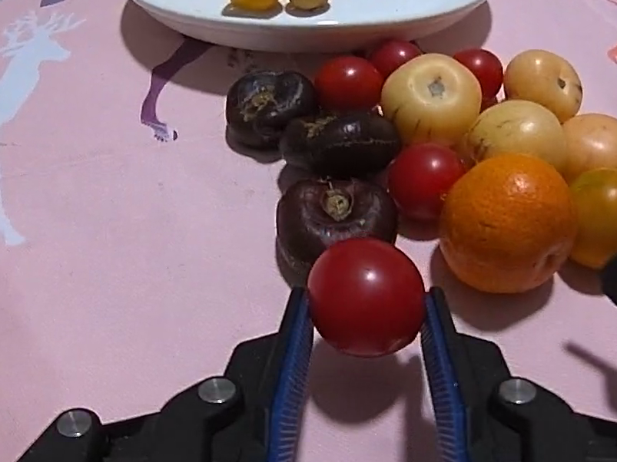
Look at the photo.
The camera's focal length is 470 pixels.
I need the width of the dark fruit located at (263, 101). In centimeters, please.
Around 4.0 cm across.
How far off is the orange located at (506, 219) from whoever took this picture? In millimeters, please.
I'd say 134 mm.
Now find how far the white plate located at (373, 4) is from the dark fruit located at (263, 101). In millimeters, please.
They're about 134 mm apart.
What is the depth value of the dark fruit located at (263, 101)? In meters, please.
Somewhere near 0.196 m.
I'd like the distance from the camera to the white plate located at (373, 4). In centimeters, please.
Estimated at 29.1 cm.
